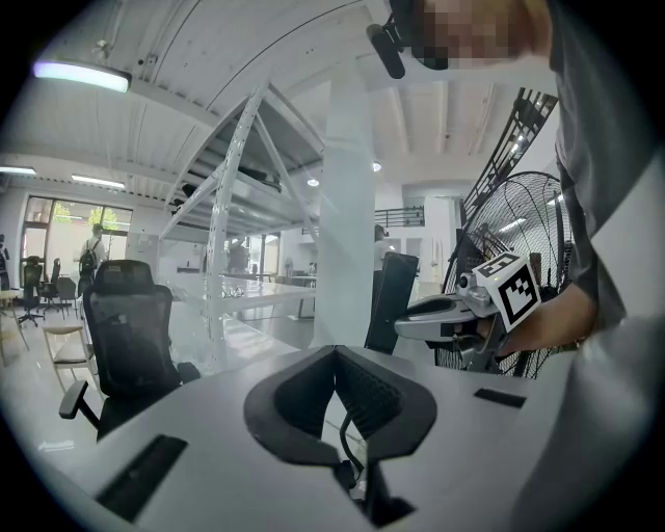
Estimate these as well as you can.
Question: Could you tell me how far apart pixel x=331, y=176 and pixel x=463, y=251 really are?
Answer: 66.5 cm

Question: Which lies at a shorter distance from the camera: pixel x=308, y=168 or pixel x=454, y=257?
Answer: pixel x=454, y=257

Question: Range to pixel x=331, y=176?
Answer: 71.4 cm

Question: distance from camera to pixel x=419, y=147?
Answer: 435.0 cm

Question: Tell me the distance from the viewpoint to pixel x=342, y=317.
Answer: 68.6 cm

